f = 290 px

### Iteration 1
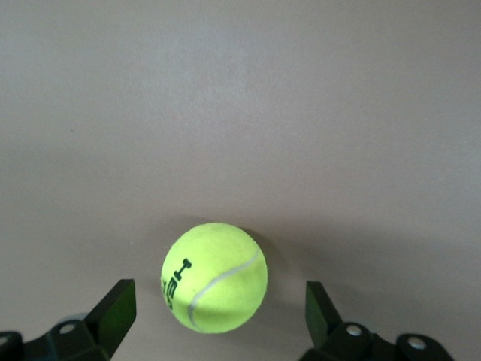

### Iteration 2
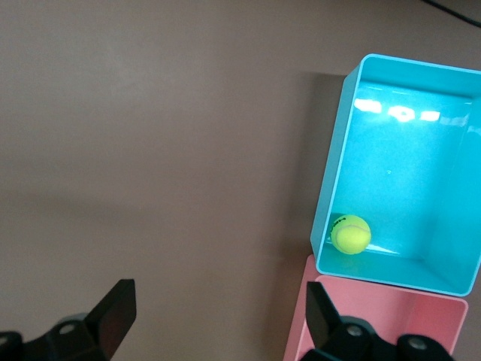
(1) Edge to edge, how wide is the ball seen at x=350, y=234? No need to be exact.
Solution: Just about 7 centimeters.
